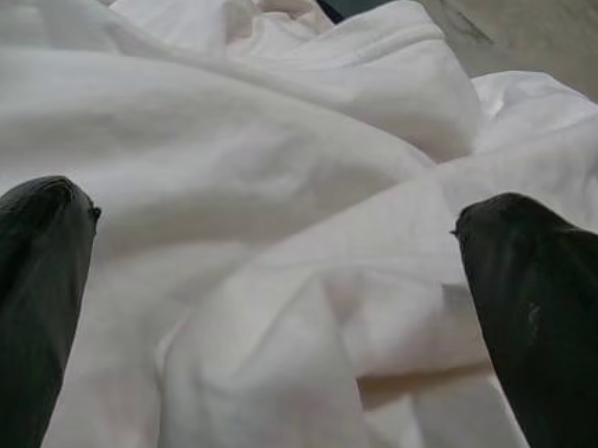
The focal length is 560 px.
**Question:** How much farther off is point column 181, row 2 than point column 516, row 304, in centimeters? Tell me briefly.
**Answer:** The gap is 13.5 cm.

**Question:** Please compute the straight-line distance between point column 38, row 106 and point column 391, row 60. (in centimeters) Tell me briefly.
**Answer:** 11.2 cm

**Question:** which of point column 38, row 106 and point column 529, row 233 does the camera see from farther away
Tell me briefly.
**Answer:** Point column 38, row 106, by depth.

